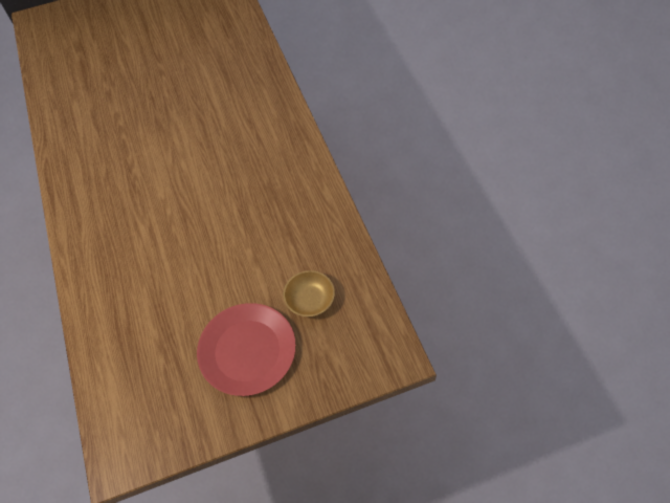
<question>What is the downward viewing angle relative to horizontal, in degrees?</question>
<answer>around 59°</answer>
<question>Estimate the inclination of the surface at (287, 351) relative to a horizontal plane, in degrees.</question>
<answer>around 23°</answer>
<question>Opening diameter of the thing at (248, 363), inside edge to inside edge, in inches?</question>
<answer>around 6.5 inches</answer>
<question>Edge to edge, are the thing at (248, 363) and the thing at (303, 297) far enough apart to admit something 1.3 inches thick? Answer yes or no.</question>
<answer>no</answer>
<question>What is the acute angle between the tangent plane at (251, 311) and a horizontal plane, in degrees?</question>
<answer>around 23°</answer>
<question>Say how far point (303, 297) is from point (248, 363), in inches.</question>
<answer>around 6.0 inches</answer>
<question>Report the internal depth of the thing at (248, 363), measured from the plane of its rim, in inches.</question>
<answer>around 0.5 inches</answer>
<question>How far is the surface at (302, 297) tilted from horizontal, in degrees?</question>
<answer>around 2°</answer>
